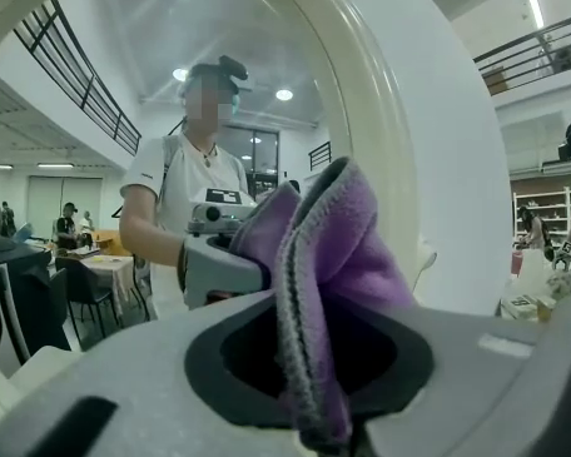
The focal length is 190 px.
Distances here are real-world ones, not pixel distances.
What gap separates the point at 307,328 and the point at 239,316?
1.14 inches

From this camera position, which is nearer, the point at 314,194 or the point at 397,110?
the point at 314,194

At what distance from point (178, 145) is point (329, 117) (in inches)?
22.64

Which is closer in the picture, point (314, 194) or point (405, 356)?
point (405, 356)

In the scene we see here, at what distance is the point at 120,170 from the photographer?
13.306 ft

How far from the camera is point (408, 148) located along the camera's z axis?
13.0cm

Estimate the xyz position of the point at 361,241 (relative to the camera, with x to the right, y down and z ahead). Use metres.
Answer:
(0.042, 0.008, 0.103)

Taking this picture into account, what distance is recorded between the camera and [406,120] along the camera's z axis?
130mm

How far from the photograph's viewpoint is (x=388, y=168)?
0.127 metres

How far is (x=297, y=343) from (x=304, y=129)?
7.173m

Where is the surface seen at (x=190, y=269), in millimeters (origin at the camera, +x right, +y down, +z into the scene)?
(-73, 33, 140)

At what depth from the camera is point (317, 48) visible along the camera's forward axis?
0.133 meters

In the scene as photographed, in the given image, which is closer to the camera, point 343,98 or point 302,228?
point 302,228

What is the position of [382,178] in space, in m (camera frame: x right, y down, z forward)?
(0.074, -0.037, 0.130)

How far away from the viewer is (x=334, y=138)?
0.157 meters

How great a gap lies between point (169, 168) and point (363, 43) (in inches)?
23.75

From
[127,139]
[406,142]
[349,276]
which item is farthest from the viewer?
[127,139]

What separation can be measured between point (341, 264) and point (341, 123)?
124mm

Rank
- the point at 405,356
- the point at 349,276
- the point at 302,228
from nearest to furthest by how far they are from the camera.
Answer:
the point at 405,356
the point at 302,228
the point at 349,276

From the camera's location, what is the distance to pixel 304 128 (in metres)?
6.214

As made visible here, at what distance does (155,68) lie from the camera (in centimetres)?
314.5

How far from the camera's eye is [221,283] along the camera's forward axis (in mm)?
134

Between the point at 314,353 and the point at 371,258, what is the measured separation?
6.2cm
